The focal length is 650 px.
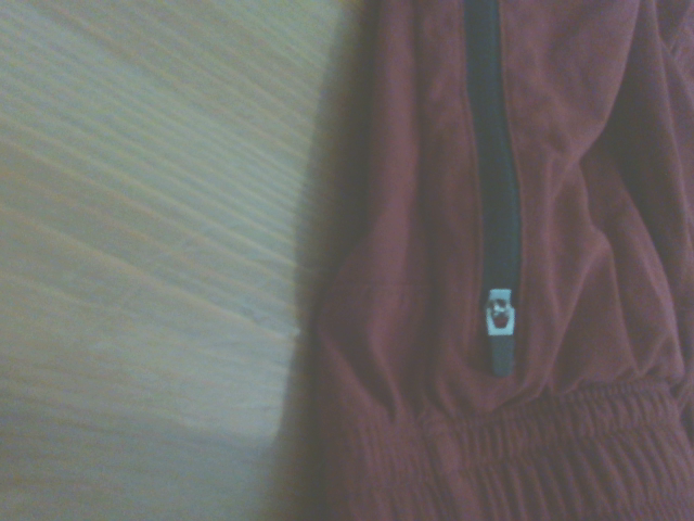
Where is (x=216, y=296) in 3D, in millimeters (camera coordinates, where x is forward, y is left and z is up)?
(141, 27, -6)

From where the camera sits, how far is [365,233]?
0.154 m

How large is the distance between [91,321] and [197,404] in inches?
1.08

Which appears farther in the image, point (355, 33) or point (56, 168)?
point (355, 33)

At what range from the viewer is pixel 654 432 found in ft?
0.561

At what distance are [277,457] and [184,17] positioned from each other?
0.099 meters

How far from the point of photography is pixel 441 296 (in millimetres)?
154

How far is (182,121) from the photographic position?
0.465 feet

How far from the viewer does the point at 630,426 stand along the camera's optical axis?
6.68 inches

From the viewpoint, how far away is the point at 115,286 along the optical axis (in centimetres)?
12.8

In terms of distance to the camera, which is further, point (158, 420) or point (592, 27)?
point (592, 27)

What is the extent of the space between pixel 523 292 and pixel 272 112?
0.074 m

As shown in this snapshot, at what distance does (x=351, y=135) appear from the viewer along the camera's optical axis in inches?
6.79

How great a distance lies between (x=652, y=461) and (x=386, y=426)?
0.234 ft

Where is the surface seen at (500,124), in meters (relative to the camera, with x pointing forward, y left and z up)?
(0.165, -0.039, 0.036)

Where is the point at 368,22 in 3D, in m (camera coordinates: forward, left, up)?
(0.181, -0.007, 0.067)

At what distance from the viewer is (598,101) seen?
7.20 inches

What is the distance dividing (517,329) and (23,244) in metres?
0.108

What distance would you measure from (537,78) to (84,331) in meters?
0.128

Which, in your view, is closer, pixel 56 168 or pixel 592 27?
pixel 56 168

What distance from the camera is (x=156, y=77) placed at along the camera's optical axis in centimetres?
13.9
